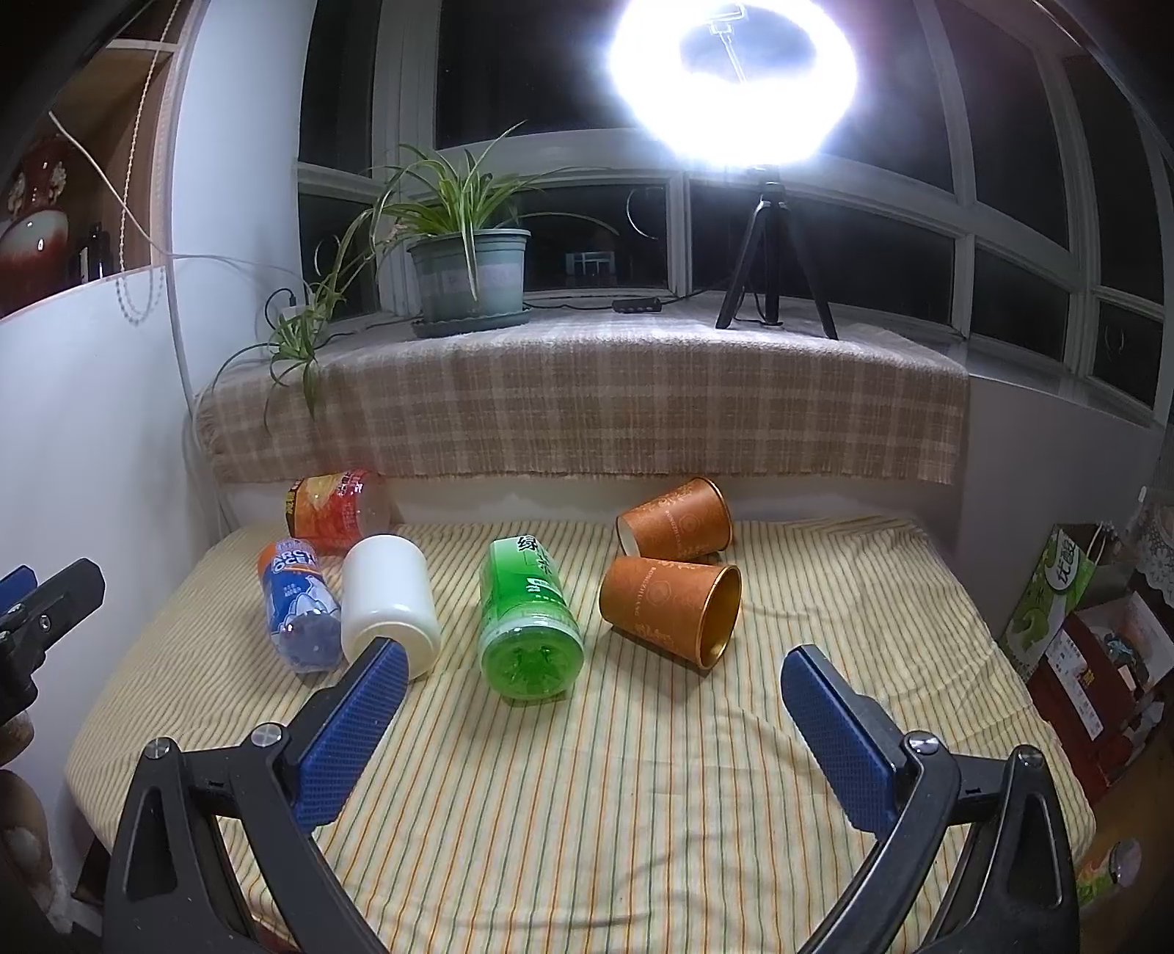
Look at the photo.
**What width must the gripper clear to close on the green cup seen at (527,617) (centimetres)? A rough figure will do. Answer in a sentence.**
To grasp the green cup seen at (527,617), the gripper must open about 6 cm.

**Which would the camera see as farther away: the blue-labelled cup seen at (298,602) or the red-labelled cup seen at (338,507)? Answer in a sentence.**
When the blue-labelled cup seen at (298,602) and the red-labelled cup seen at (338,507) are compared by camera distance, the farther is the red-labelled cup.

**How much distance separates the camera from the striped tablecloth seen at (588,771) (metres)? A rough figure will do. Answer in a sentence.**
The z-distance from the camera to the striped tablecloth seen at (588,771) is 0.23 m.

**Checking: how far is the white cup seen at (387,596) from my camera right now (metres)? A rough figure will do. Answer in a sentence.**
Measured from the camera, the white cup seen at (387,596) is 0.27 m away.

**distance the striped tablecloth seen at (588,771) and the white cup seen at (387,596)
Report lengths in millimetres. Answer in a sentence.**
The direct distance between the striped tablecloth seen at (588,771) and the white cup seen at (387,596) works out to 167 mm.

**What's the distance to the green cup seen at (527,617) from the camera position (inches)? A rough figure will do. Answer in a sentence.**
Along the camera's viewing axis, the green cup seen at (527,617) is 10 in out.

